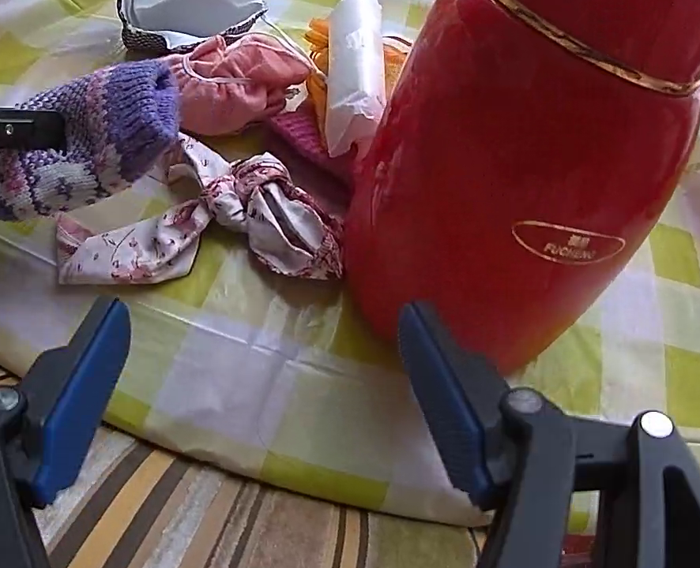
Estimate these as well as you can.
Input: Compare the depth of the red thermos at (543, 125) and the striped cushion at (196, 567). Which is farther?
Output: The striped cushion
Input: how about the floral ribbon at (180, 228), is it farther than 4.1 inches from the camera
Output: Yes
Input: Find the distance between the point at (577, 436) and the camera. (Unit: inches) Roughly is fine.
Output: 3 inches
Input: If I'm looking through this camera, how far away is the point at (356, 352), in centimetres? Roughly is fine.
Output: 24 centimetres
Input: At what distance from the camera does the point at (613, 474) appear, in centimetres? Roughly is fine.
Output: 8 centimetres
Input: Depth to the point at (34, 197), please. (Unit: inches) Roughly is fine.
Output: 7 inches
